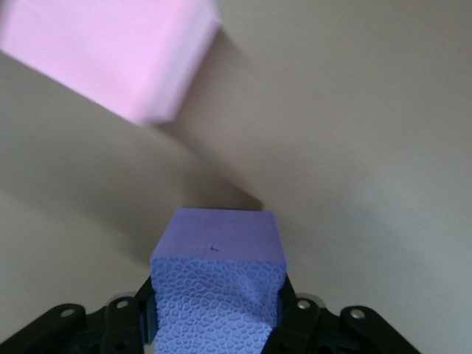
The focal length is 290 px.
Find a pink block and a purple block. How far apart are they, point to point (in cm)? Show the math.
Pink block: at (110, 52), depth ≈ 11.1 cm
Purple block: at (218, 276), depth ≈ 11.8 cm
Gap in the image plane ≈ 9.9 cm
Depth gap = 11.8 - 11.1 = 0.7 cm
Total distance = sqrt(gap in the image plane^2 + depth gap^2) = sqrt(9.9^2 + 0.7^2) = 9.9 cm
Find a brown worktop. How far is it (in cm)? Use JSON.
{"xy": [354, 147], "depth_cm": 18.0}
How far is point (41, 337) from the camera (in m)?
0.093
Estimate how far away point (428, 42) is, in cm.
16.6
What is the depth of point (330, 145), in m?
0.180
